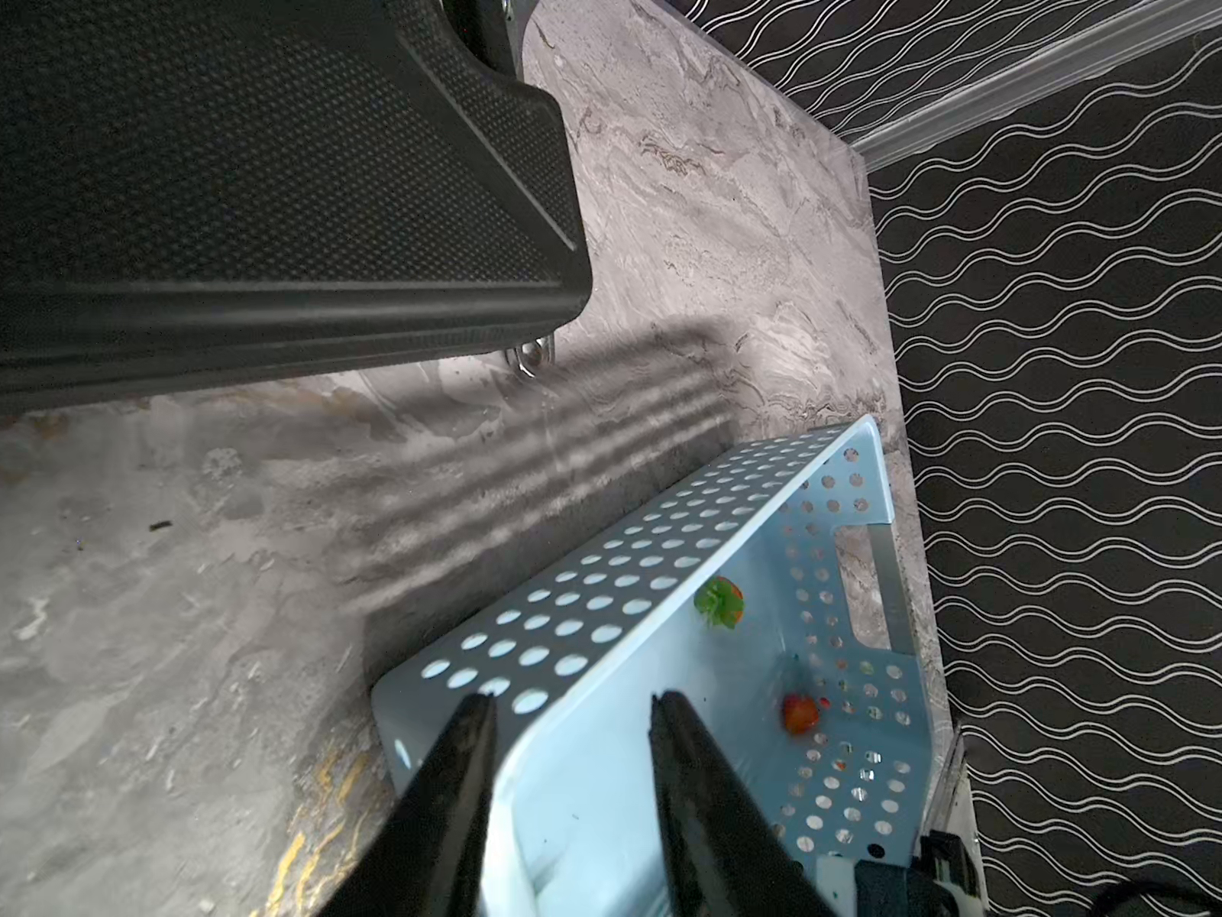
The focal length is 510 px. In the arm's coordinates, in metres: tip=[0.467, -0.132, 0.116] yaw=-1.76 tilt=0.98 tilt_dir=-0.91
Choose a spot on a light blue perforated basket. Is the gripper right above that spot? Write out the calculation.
Light blue perforated basket: pixel (598, 635)
Spot straight below the gripper: (363, 655)
Error right in the image ≈ 0.041 m
Error up in the image ≈ 0.008 m
Image right, in the arm's axes = (cos(yaw), sin(yaw)) = (cos(-1.76), sin(-1.76)) = (-0.188, -0.982)
Image up, in the arm's axes = (-sin(yaw), cos(yaw)) = (0.982, -0.188)
Move = error right * image right + error up * image up = 0.041 * (-0.188, -0.982) + 0.008 * (0.982, -0.188) = (0.000, -0.042) m
Target = tip + move = (0.467, -0.132) + (0.000, -0.042) = (0.467, -0.174) m
Length of the move = sqrt(0.000^2 + (-0.042)^2) = 0.042 m
Lined up (within 0.02 m)? 0.042 >= 0.02, so no
